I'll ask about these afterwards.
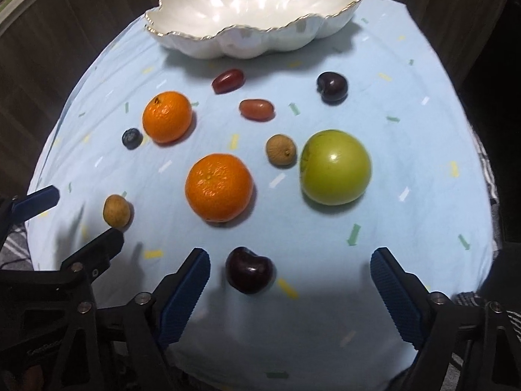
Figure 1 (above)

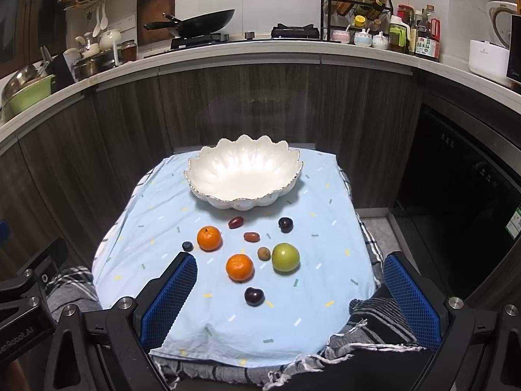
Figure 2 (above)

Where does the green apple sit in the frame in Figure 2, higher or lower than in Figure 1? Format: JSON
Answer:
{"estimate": "lower"}
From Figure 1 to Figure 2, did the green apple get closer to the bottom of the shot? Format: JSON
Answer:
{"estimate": "yes"}
